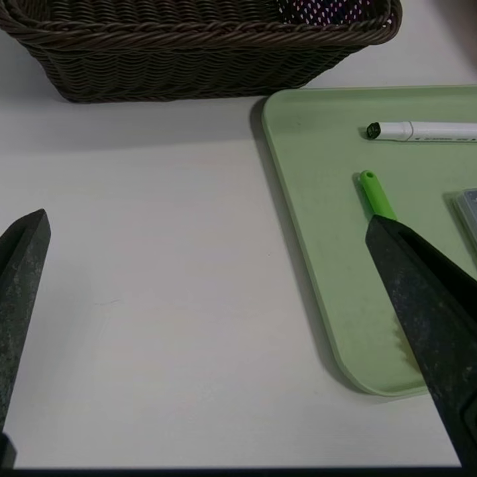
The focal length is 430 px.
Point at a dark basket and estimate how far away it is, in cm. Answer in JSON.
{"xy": [124, 50], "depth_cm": 27.7}
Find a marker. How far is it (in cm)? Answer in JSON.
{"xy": [409, 131], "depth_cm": 38.3}
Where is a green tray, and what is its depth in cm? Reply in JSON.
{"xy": [318, 120], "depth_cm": 39.1}
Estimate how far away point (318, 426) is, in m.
0.279
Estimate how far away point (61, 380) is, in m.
0.270
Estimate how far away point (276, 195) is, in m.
0.353
